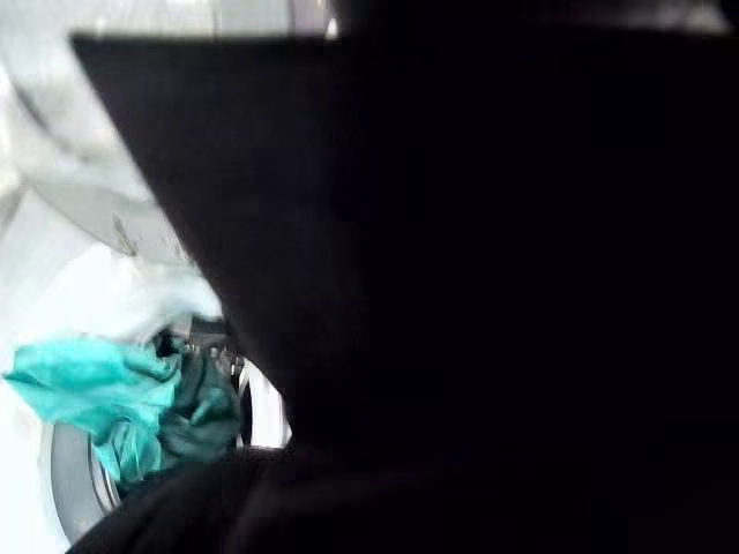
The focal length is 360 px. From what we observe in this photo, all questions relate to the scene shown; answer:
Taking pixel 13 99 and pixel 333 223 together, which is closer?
pixel 333 223

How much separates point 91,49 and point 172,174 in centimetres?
2.4

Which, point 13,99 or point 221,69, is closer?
point 221,69

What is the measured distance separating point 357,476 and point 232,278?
43mm

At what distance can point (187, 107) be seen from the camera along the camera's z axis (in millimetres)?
64

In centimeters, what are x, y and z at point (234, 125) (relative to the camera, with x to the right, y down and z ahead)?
(-2.5, -3.1, 6.4)

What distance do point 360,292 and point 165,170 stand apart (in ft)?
0.141

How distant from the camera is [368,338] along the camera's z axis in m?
0.064

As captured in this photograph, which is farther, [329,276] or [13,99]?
[13,99]

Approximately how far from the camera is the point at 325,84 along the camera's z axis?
62 millimetres

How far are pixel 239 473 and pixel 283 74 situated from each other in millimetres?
70

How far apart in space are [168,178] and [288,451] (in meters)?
0.055

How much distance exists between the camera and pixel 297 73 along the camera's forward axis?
62mm

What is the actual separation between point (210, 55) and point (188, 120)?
0.011 meters

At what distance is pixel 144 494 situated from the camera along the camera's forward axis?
138 millimetres

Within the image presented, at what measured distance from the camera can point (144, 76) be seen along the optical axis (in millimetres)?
63

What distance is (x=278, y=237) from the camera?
0.066 meters

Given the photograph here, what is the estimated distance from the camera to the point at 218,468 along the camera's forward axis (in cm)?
6.9

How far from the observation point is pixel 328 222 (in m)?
0.065

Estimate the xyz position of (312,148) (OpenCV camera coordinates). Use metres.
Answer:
(-0.012, -0.026, 0.063)

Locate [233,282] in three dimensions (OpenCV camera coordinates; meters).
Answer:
(-0.028, -0.003, 0.070)
